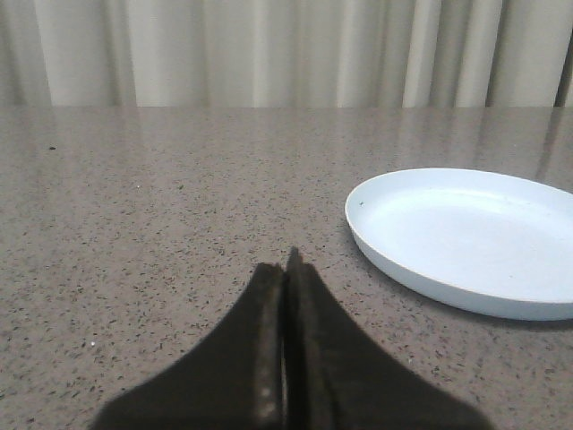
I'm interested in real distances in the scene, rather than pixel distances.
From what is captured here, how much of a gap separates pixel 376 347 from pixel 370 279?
194 mm

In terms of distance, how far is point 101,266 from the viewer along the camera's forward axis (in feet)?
0.91

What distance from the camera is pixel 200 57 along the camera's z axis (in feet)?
2.23

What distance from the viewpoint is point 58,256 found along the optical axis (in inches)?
11.29

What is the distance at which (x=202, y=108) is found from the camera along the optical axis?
67.8 centimetres

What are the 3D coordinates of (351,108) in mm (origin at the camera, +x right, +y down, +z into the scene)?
(101, -135, 689)

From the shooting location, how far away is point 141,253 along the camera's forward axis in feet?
0.95

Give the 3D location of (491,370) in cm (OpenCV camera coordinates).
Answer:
(9.4, 8.0, 20.3)

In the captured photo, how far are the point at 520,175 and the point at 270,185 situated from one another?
248mm

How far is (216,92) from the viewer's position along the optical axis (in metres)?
0.70

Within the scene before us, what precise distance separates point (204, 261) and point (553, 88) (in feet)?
2.22

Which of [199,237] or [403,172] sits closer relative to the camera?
[199,237]

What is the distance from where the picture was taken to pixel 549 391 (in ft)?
0.63

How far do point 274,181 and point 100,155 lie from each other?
19.9cm

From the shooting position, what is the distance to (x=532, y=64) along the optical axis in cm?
70.2

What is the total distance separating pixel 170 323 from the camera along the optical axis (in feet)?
0.75

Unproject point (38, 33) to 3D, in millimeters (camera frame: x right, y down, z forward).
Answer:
(-360, -234, 641)

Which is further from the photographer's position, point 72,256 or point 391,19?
point 391,19

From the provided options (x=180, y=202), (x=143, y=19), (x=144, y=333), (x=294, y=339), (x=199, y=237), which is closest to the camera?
(x=294, y=339)

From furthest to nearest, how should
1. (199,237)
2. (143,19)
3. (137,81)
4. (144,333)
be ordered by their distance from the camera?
(137,81) > (143,19) > (199,237) > (144,333)

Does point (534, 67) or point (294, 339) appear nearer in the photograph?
point (294, 339)

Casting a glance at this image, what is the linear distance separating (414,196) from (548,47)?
0.49 metres

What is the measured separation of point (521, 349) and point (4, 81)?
75.9cm
